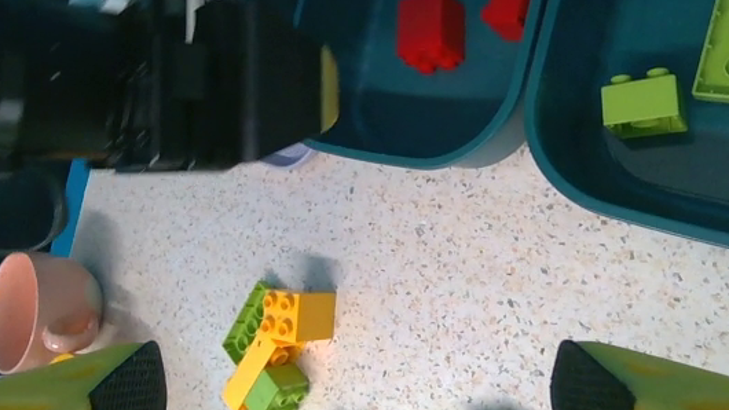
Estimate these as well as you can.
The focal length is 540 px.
<question>To drag the small green brick at pixel (644, 102) toward the middle of the image, which side of it do you hold, left or right?</question>
<answer>Left.</answer>
<question>Which side should I shove the small green brick at pixel (644, 102) from, left or right, so it slides out of the frame across the closer side edge?</question>
<answer>Left.</answer>
